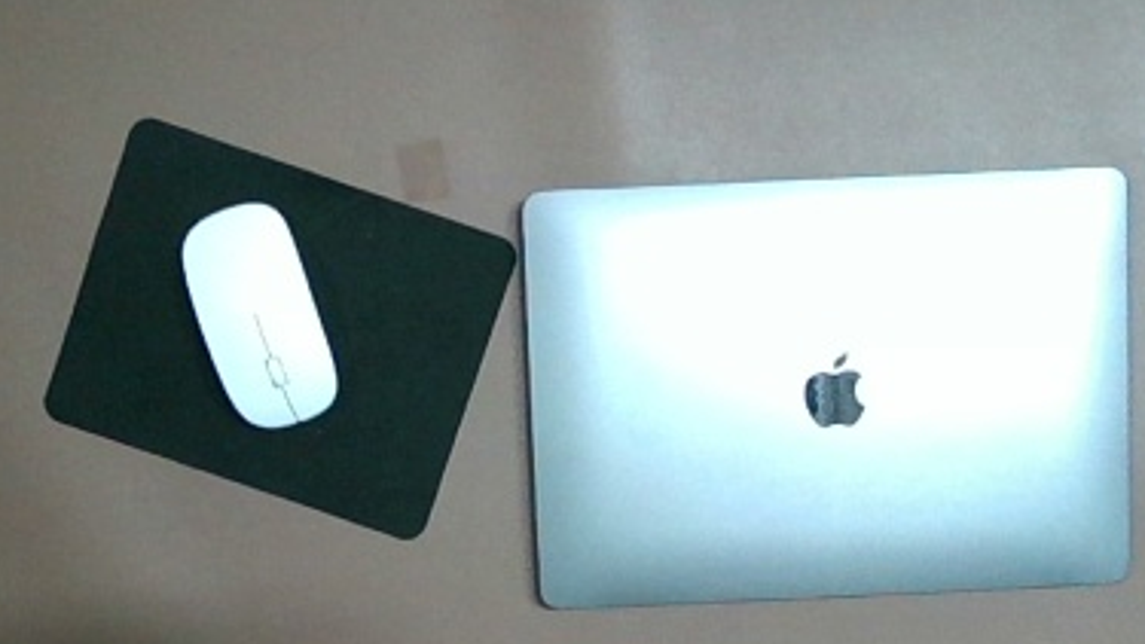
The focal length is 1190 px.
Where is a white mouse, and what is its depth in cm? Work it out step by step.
Location: (248, 291)
Endpoints: (222, 213), (295, 423)
Span in the image = √((295 - 222)² + (423 - 213)²) = 222 px
Real span ≈ 11.0 cm
Depth = focal length × real span / span in the image = 1190 × 11.0 / 222 = 59.0 cm
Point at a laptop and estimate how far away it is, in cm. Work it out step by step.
Location: (832, 383)
Endpoints: (532, 401), (1127, 375)
Span in the image = √((1127 - 532)² + (401 - 375)²) = 596 px
Real span ≈ 30.1 cm
Depth = focal length × real span / span in the image = 1190 × 30.1 / 596 = 60.1 cm
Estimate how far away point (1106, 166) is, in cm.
59.3
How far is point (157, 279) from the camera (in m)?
0.607
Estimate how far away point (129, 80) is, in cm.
59.9
